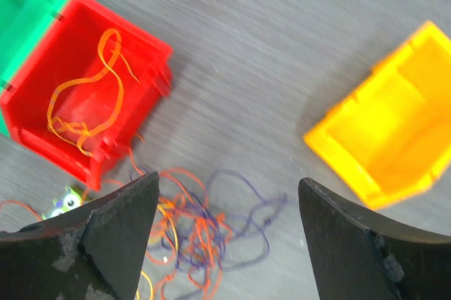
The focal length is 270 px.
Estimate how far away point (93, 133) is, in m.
0.344
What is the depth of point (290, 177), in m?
0.350
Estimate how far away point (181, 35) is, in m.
0.360
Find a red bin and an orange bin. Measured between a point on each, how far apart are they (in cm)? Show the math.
Red bin: at (64, 59), depth ≈ 30.8 cm
Orange bin: at (390, 137), depth ≈ 35.6 cm
Offset in the image plane ≈ 41.2 cm
Depth offset = 35.6 - 30.8 = 4.8 cm
Distance = √(offset in the image plane² + depth offset²) = √(41.2² + 4.8²) = 41.5 cm
